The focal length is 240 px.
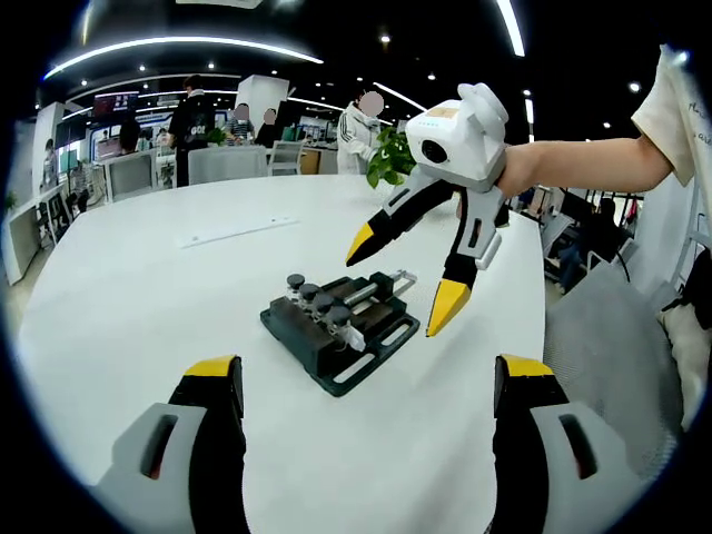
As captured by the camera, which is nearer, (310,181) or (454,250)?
(454,250)

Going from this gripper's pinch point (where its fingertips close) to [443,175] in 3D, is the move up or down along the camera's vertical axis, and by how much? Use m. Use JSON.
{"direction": "up", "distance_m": 0.133}

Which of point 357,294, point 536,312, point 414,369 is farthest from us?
point 536,312

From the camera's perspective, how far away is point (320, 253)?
1.414ft

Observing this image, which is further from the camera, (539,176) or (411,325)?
(411,325)

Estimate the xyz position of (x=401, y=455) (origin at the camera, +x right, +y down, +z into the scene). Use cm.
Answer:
(3.0, 16.1, 13.9)

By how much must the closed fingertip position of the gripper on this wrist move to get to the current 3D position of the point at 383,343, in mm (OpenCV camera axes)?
(18, 39, 140)

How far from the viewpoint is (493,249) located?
0.17 metres

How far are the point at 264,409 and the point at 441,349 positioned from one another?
0.21 metres

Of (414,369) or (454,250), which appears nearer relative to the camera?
(454,250)

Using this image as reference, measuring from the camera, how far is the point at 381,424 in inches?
6.52

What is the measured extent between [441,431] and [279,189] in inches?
34.86

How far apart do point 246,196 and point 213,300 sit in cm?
54.9

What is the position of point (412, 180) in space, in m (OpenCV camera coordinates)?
(0.048, -0.078, 0.225)

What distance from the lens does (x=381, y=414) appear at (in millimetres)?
175

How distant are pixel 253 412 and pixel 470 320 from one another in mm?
304

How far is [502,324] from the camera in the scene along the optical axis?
0.32 metres

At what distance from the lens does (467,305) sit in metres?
0.35

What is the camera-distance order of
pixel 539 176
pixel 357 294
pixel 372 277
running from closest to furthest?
1. pixel 539 176
2. pixel 357 294
3. pixel 372 277

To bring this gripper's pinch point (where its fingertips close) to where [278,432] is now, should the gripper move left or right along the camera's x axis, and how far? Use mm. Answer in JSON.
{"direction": "left", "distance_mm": 72}

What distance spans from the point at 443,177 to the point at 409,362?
0.636 feet

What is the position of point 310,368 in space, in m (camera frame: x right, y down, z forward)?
(-0.049, 0.103, 0.197)

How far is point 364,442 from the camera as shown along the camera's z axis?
0.486 ft

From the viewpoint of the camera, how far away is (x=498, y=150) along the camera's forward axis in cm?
15.3

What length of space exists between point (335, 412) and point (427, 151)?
0.23 meters

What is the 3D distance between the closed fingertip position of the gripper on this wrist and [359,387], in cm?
10.7

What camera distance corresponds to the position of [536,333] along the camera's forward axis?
0.30m
